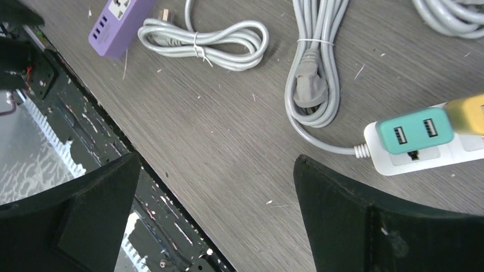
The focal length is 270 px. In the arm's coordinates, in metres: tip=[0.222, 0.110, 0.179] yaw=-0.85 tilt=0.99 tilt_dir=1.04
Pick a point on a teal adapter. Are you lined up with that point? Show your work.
Teal adapter: pixel (417, 130)
Spot straight below the gripper: (281, 149)
Offset right in the image ~ 0.112 m
Offset up in the image ~ 0.017 m
Image right, in the arm's axes = (cos(yaw), sin(yaw)) = (cos(-0.85), sin(-0.85)) = (0.660, -0.751)
Image up, in the arm's axes = (-sin(yaw), cos(yaw)) = (0.751, 0.660)
Move = offset right * image right + offset up * image up = 0.112 * (0.660, -0.751) + 0.017 * (0.751, 0.660) = (0.087, -0.073) m
New position = tip + move = (0.222, 0.110) + (0.087, -0.073) = (0.309, 0.037) m
Distance to move = sqrt(0.087**2 + (-0.073)**2) = 0.114 m
Lined up (within 0.02 m)? 0.114 >= 0.02, so no
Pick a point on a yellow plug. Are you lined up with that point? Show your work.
Yellow plug: pixel (465, 109)
Spot straight below the gripper: (281, 149)
Offset right in the image ~ 0.138 m
Offset up in the image ~ 0.030 m
Image right, in the arm's axes = (cos(yaw), sin(yaw)) = (cos(-0.85), sin(-0.85)) = (0.660, -0.751)
Image up, in the arm's axes = (-sin(yaw), cos(yaw)) = (0.751, 0.660)
Move = offset right * image right + offset up * image up = 0.138 * (0.660, -0.751) + 0.030 * (0.751, 0.660) = (0.114, -0.084) m
New position = tip + move = (0.222, 0.110) + (0.114, -0.084) = (0.336, 0.026) m
Distance to move = sqrt(0.114**2 + (-0.084)**2) = 0.142 m
Lined up (within 0.02 m)? 0.142 >= 0.02, so no
